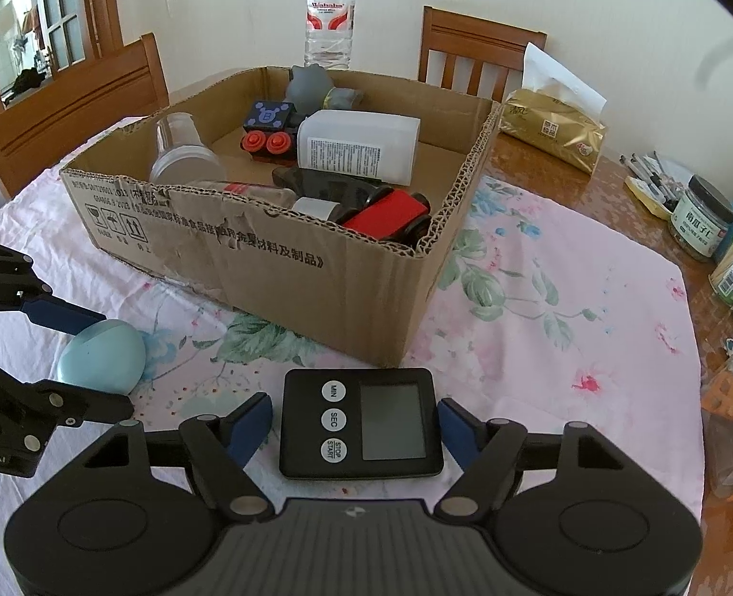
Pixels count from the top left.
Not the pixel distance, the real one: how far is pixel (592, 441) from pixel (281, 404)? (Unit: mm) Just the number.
130
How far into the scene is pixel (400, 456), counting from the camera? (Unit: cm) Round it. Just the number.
14
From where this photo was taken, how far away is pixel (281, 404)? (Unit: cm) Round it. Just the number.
16
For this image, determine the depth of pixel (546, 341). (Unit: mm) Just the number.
188
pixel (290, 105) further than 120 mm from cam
Yes.
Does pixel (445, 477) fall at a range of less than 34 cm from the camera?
Yes.
